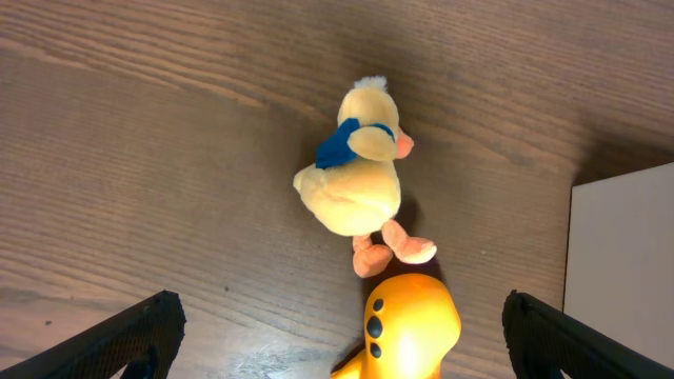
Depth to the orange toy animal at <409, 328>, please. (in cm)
21.7 cm
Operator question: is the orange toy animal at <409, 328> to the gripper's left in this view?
no
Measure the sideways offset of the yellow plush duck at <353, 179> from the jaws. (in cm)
right 1.0 cm
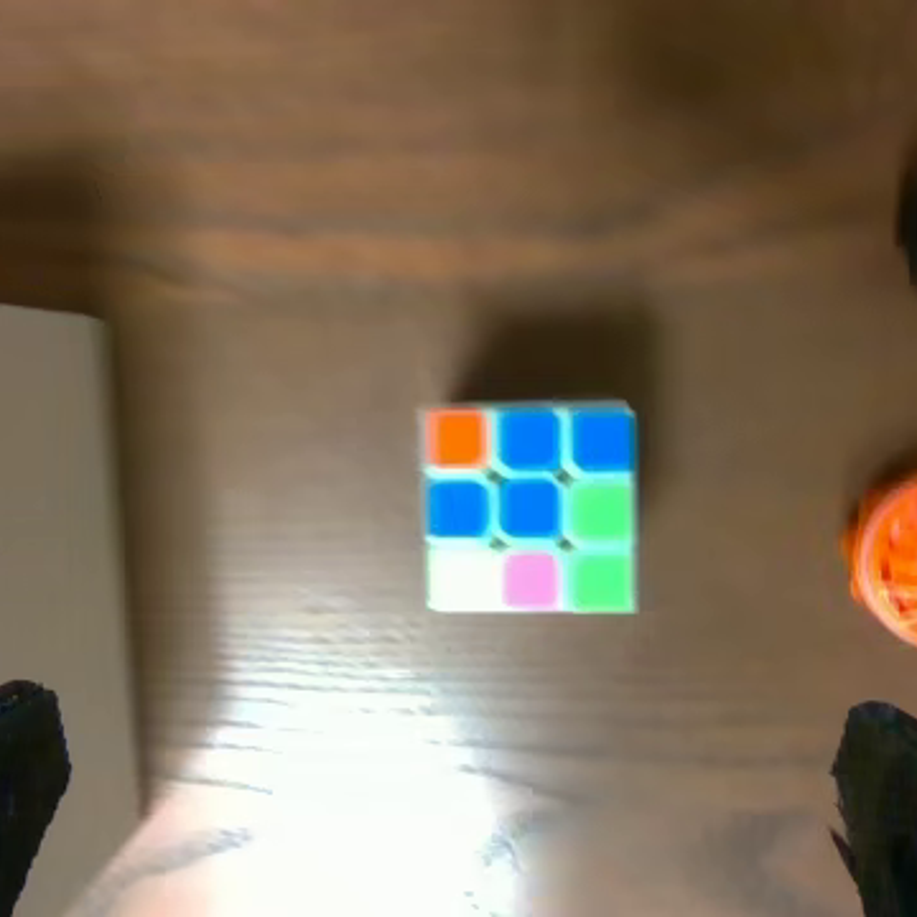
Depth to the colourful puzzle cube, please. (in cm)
22.2 cm
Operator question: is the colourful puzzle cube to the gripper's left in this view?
no
